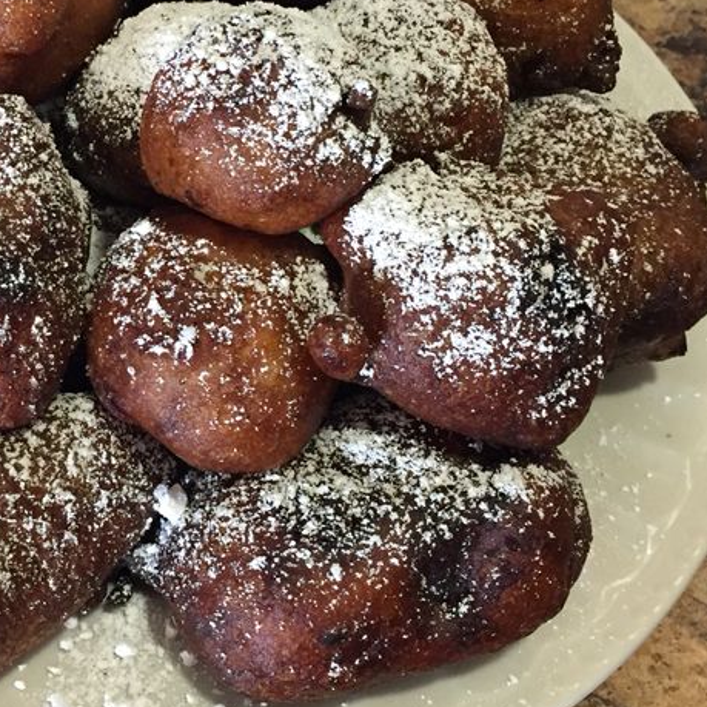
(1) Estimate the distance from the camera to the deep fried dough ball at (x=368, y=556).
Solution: 40.2 cm.
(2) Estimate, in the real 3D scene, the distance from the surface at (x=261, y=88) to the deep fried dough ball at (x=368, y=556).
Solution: 10.2 cm.
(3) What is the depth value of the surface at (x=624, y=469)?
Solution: 45.4 cm.
